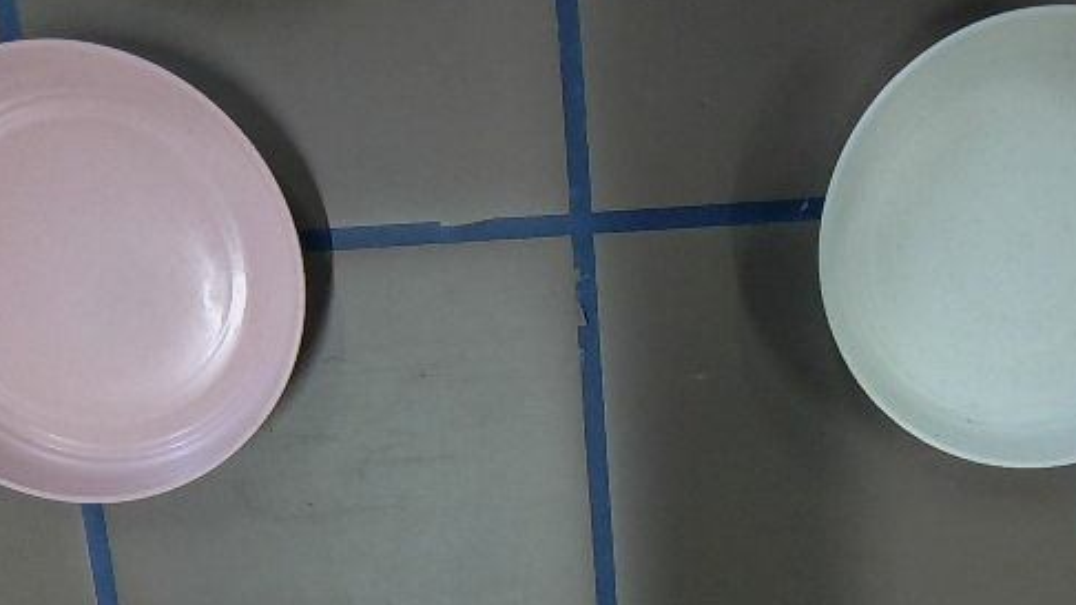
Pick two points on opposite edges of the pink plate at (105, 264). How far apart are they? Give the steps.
True size ≈ 19.7 cm
Edges: (104, 47), (104, 499)
Size in pixels = 499 − 47 = 452 px
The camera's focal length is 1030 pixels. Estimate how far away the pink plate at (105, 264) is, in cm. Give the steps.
Depth = focal length × true size / size in pixels = 1030 × 19.7 / 452 = 44.9 cm
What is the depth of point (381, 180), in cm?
46.2
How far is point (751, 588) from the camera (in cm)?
50.6
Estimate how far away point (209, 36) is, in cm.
44.8
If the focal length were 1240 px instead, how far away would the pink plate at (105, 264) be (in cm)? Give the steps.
Depth = focal length × true size / size in pixels = 1240 × 19.7 / 452 = 54.0 cm
